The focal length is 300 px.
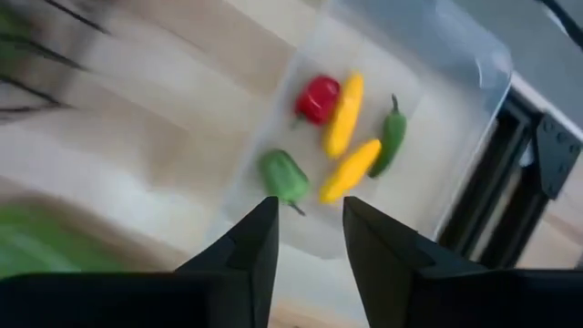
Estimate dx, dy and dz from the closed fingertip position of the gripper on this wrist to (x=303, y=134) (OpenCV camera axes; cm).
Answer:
(0.0, -3.9, 11.0)

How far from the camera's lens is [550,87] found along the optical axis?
0.907 ft

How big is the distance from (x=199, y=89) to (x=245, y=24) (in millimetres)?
55

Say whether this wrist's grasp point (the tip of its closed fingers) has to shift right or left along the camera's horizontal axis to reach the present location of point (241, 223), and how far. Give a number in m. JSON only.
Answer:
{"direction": "left", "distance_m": 0.024}

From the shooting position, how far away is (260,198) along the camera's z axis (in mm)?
216

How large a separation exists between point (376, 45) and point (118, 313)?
236mm

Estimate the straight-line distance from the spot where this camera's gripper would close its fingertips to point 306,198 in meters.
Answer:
0.12

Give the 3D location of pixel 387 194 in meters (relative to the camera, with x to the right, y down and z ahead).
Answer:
(0.081, 0.027, 0.245)

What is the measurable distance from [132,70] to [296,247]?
16.8 centimetres

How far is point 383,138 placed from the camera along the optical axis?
229mm

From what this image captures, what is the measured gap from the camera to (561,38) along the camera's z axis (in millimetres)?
274

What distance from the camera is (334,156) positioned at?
0.21 metres

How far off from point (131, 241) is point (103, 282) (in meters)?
0.19

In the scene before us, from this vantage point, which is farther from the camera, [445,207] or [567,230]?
[567,230]

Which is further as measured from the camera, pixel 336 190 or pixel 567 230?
pixel 567 230

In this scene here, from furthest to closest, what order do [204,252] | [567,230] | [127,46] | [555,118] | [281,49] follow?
1. [567,230]
2. [555,118]
3. [281,49]
4. [127,46]
5. [204,252]

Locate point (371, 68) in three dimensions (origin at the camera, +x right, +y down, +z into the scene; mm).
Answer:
(63, -72, 228)

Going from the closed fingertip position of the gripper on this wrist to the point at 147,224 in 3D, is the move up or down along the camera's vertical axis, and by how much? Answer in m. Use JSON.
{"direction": "down", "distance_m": 0.024}

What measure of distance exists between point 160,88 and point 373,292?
0.570ft

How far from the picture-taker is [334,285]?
0.24 m

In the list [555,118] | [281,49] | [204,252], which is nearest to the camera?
[204,252]

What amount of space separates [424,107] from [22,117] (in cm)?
28.1

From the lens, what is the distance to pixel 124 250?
19.6cm

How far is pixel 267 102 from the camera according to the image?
0.21 meters

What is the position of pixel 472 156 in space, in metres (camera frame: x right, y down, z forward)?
(0.164, -0.005, 0.264)

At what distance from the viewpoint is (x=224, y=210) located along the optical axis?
21.1 cm

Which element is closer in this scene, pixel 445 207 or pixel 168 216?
pixel 168 216
